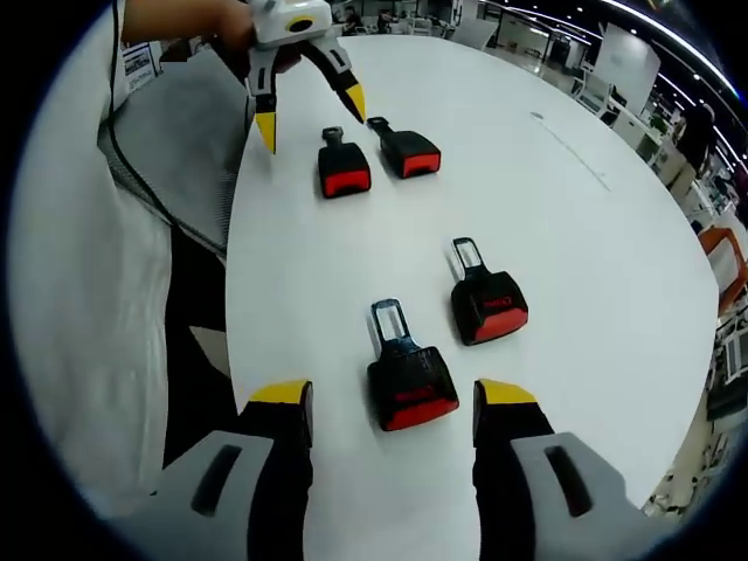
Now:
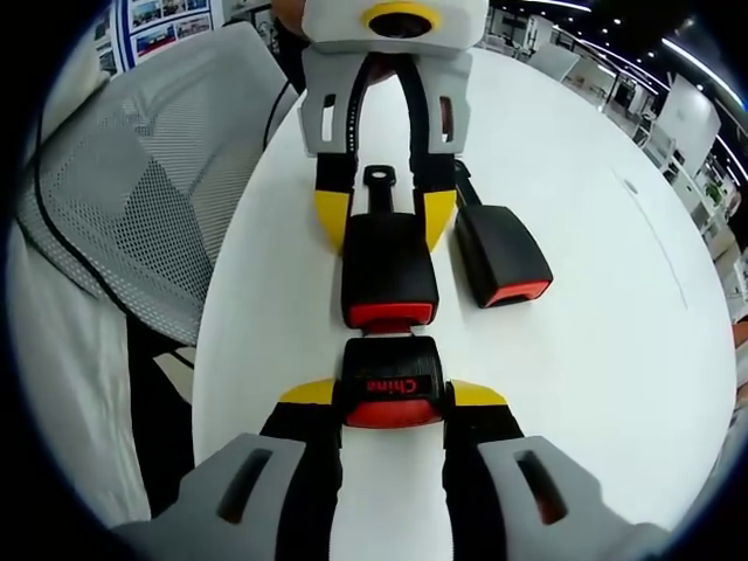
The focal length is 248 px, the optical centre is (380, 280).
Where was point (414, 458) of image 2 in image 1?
[374, 260]
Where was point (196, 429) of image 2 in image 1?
[225, 294]
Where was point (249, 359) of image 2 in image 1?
[262, 237]
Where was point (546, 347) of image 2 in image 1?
[449, 198]
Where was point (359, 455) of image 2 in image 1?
[339, 264]
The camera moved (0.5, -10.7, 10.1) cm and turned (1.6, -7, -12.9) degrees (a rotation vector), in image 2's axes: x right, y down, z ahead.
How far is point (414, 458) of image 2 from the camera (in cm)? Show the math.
Same point in image 1: (374, 260)
Lens distortion: too large to triangulate
Estimated depth ~ 10.9 cm
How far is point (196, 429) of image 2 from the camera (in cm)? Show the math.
Same point in image 1: (225, 294)
Lens distortion: too large to triangulate
Estimated depth ~ 10.5 cm
